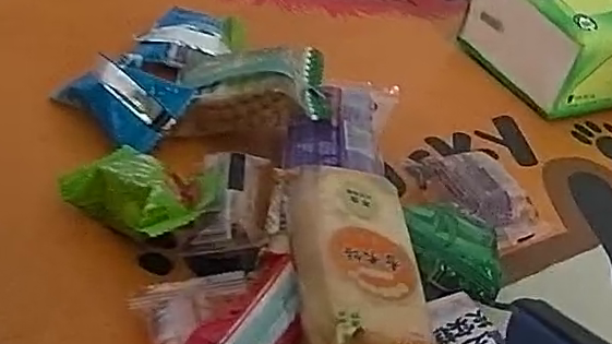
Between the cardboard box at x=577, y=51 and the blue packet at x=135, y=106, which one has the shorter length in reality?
the blue packet
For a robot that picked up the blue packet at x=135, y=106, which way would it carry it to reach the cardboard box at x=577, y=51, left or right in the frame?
right
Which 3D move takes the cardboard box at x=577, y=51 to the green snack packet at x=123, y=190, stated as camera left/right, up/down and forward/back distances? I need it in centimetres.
23 cm to the left, then 6 cm down, then 15 cm back
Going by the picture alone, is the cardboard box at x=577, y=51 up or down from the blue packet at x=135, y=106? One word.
up
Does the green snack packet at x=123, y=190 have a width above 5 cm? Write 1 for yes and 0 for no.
0
